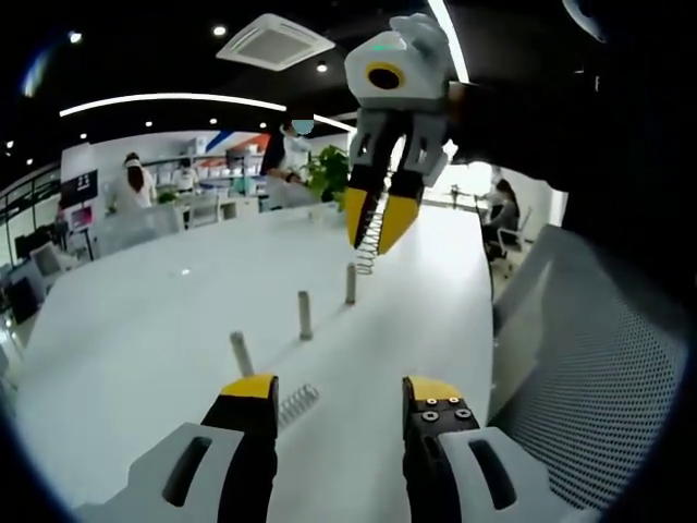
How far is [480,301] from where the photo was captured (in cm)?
34.3

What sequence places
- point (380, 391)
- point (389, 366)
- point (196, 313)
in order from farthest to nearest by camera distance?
point (196, 313)
point (389, 366)
point (380, 391)

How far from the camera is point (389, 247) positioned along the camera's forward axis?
0.173m

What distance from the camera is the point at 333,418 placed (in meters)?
0.159

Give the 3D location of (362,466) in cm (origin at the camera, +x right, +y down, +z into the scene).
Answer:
(1.1, 13.8, 11.7)

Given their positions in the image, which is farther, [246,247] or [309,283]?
[246,247]

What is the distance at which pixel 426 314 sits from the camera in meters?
0.310

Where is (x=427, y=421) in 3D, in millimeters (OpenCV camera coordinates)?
(28, 52, 63)

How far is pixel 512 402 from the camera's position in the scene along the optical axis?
155 millimetres

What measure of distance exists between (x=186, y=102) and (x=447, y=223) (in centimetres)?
462.1

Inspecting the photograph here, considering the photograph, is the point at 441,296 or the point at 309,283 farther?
the point at 309,283

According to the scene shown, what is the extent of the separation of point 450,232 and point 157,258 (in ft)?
3.464

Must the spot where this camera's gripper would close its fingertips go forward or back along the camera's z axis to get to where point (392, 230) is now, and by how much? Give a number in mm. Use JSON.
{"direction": "forward", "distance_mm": 53}

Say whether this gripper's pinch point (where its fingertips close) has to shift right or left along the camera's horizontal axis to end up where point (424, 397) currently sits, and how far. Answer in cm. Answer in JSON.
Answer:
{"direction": "right", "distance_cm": 3.0}

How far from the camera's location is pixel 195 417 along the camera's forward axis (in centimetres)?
13.6

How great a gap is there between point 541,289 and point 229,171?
446.7 centimetres

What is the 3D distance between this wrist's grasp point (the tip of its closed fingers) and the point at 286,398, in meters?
0.097

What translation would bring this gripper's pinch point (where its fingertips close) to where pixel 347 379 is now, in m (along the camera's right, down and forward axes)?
(-0.001, 0.046, 0.086)

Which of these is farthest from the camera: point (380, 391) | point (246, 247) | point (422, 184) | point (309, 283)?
point (246, 247)

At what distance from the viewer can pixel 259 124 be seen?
3998 millimetres

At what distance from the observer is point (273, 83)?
9.102 ft

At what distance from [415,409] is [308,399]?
0.436 ft

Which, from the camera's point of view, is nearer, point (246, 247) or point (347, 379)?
point (347, 379)

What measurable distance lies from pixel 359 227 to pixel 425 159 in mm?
76

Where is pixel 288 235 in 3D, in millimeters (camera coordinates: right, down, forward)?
(-193, -112, 752)

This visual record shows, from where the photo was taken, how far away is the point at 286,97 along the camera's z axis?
3347 mm

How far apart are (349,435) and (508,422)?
149 mm
